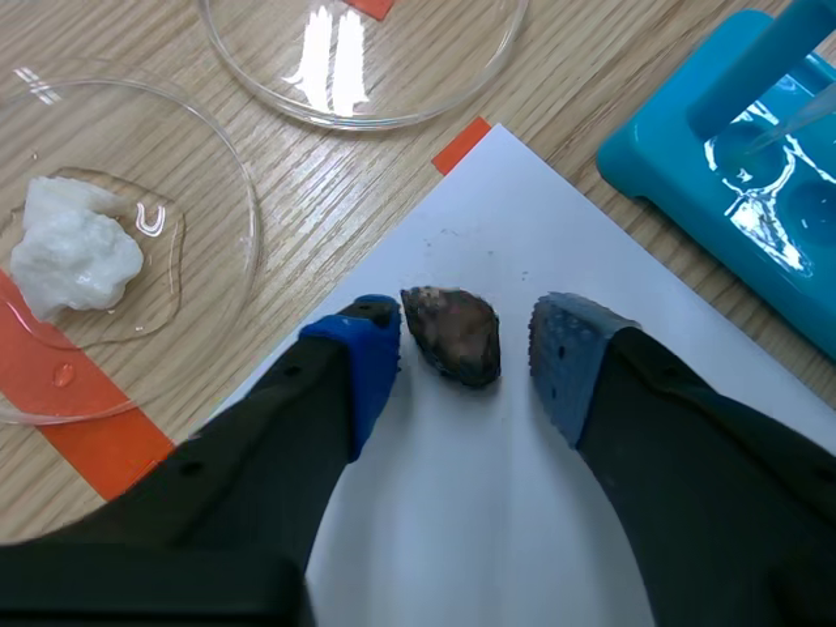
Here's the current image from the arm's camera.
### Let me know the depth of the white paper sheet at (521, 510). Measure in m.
0.122 m

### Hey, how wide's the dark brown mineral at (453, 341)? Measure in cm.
2.1 cm

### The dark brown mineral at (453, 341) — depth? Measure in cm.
12.4 cm

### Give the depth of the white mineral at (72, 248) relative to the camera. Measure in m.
0.115 m

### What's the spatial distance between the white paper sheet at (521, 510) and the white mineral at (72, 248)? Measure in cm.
12.0 cm

